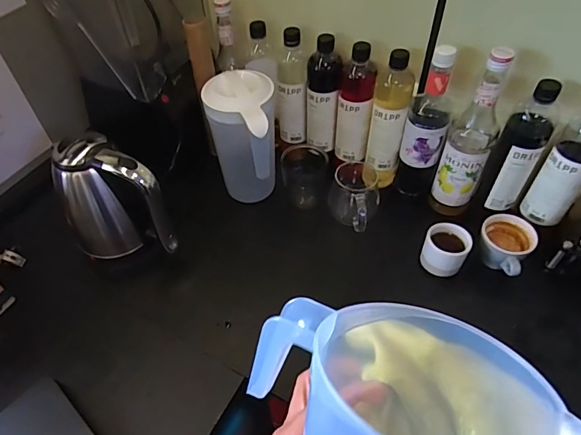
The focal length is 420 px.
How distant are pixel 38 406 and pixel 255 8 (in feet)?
2.439

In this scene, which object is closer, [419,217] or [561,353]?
[561,353]

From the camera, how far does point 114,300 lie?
724 millimetres

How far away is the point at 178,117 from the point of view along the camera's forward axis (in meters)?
0.853

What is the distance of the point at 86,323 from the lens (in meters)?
0.697

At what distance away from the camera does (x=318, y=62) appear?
0.759 m

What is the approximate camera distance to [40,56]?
0.872 meters

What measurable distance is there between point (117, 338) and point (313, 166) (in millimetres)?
462

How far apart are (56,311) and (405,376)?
2.053 feet

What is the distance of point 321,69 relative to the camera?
76.5 centimetres

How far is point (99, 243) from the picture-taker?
2.411 feet

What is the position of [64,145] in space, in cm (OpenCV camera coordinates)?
(-34.8, -11.1, 62.6)

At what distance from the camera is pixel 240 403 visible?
610 mm

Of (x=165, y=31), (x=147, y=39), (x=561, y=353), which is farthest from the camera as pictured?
(x=165, y=31)

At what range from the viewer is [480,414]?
294 mm

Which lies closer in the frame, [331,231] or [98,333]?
[98,333]

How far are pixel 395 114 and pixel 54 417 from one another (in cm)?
71.2

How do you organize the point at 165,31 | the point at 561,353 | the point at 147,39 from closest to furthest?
the point at 561,353 → the point at 147,39 → the point at 165,31

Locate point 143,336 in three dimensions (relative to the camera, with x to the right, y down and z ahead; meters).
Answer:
(-0.250, 0.202, 0.699)

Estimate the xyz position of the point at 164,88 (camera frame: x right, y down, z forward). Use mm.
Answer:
(-248, -253, 811)

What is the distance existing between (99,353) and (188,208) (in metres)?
0.349

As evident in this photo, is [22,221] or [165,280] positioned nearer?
[165,280]

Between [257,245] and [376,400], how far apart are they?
1.716ft
